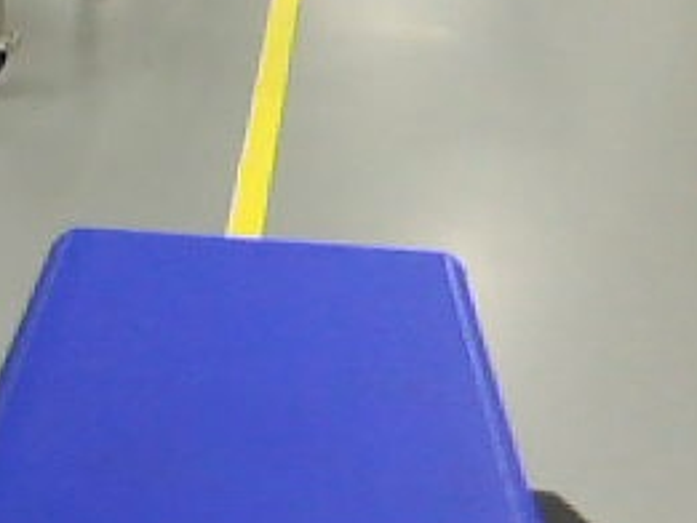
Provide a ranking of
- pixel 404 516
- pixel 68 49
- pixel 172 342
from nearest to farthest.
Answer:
pixel 404 516 → pixel 172 342 → pixel 68 49

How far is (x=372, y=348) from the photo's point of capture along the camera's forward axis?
12.7 centimetres

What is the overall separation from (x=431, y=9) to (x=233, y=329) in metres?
2.729

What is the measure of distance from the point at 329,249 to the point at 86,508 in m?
0.056

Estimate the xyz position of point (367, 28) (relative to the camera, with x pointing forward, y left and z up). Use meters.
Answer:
(2.677, -0.038, 0.473)

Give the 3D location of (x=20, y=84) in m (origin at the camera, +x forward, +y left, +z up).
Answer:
(2.269, 0.571, 0.311)

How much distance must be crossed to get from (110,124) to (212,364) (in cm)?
213.5

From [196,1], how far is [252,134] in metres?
0.534

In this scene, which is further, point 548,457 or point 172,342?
point 548,457

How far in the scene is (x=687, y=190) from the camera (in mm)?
2311

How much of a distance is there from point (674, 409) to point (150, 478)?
69.39 inches

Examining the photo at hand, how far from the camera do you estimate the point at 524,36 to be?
9.024ft

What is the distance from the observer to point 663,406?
1.801 m

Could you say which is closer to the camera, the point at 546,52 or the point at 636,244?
the point at 636,244

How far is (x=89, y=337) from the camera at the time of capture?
123 millimetres

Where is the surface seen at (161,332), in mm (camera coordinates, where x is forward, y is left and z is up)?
(127, 18, -7)

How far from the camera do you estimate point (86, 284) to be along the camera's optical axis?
13.6 centimetres

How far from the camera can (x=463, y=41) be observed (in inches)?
105.60

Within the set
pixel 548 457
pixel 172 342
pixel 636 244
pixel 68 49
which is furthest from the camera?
pixel 68 49

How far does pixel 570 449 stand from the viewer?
5.568 feet

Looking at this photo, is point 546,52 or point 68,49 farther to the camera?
point 546,52

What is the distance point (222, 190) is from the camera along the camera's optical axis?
82.12 inches

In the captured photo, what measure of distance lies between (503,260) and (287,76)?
2.085 ft
